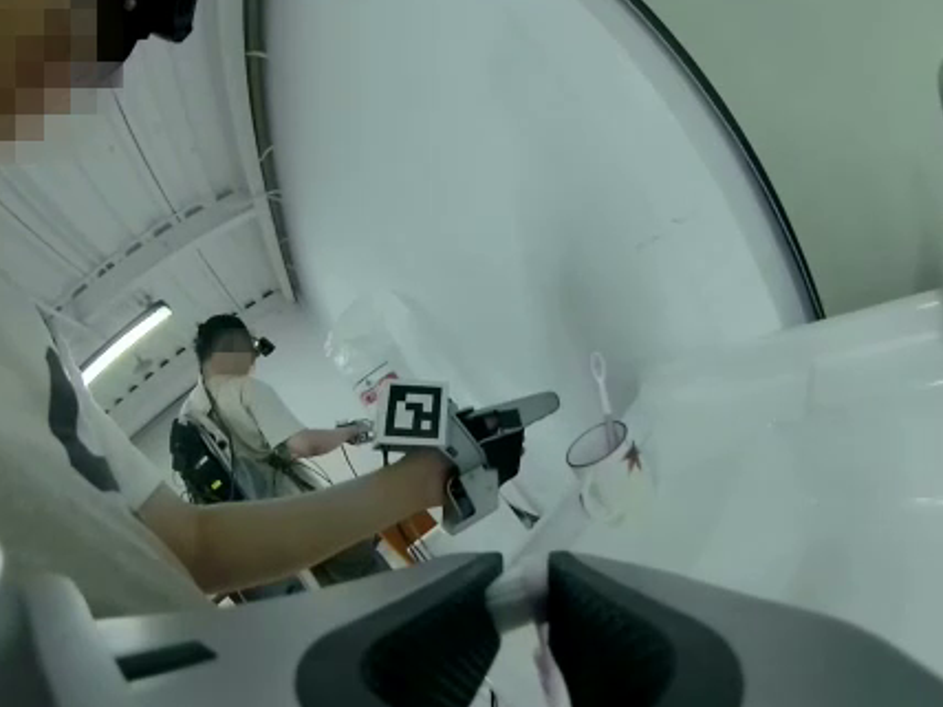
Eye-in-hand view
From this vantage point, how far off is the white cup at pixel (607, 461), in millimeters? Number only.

326

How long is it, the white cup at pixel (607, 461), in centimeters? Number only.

10.8

